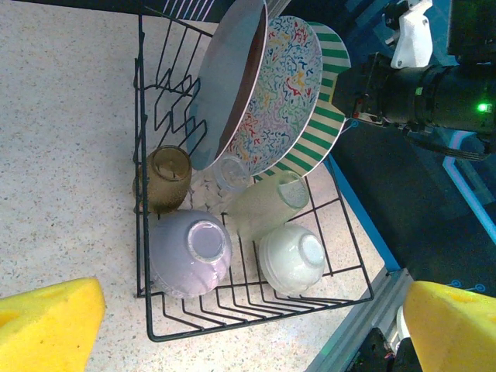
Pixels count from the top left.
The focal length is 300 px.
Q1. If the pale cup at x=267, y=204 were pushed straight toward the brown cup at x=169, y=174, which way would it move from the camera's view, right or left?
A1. Left.

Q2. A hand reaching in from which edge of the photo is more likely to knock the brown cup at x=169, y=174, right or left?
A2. Left.

